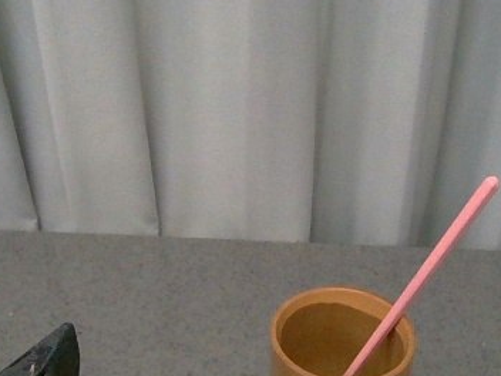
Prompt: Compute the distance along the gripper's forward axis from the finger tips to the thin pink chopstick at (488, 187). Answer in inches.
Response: 7 inches

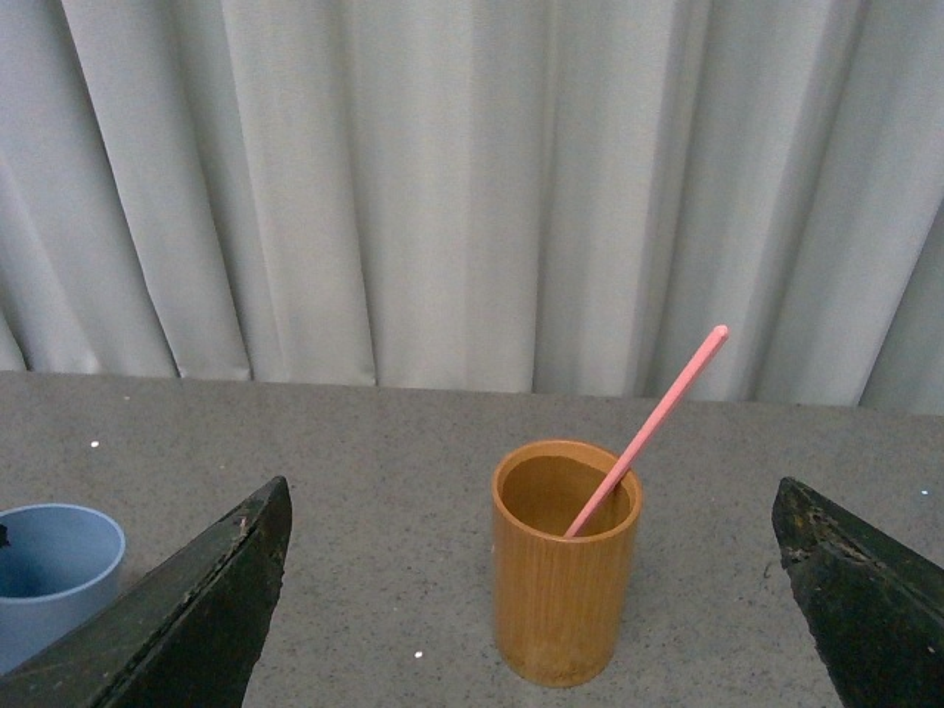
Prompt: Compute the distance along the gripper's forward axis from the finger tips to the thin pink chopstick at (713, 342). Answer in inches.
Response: 7 inches

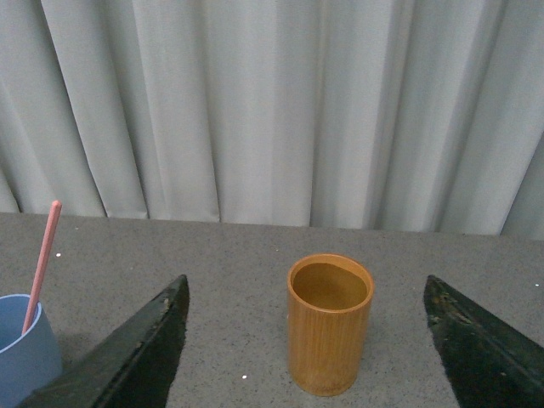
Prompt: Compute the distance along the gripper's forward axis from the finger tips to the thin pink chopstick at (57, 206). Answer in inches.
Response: 7 inches

